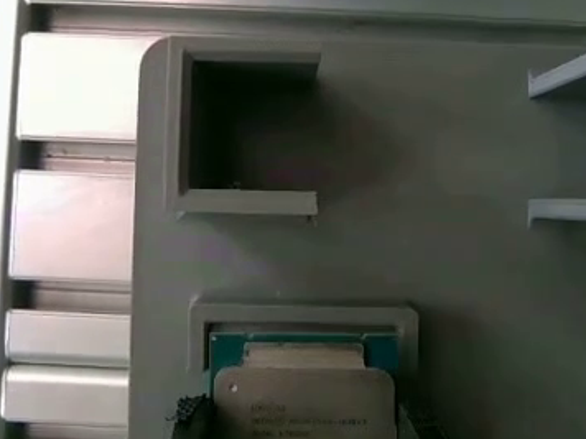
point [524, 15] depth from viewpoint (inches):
7.3
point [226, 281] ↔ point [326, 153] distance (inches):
1.7
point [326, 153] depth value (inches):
7.0
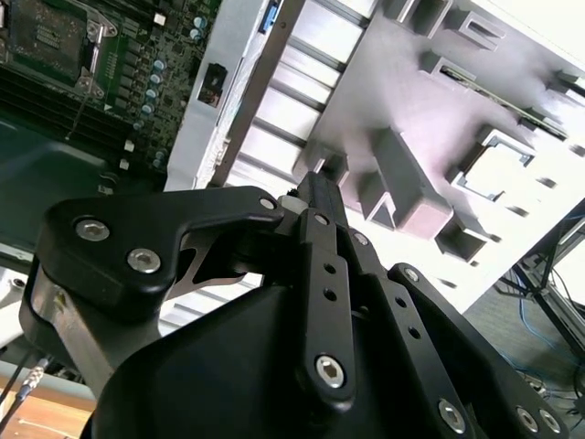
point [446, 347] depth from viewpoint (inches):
3.9
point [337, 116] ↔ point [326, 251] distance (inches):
10.4
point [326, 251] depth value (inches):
4.0
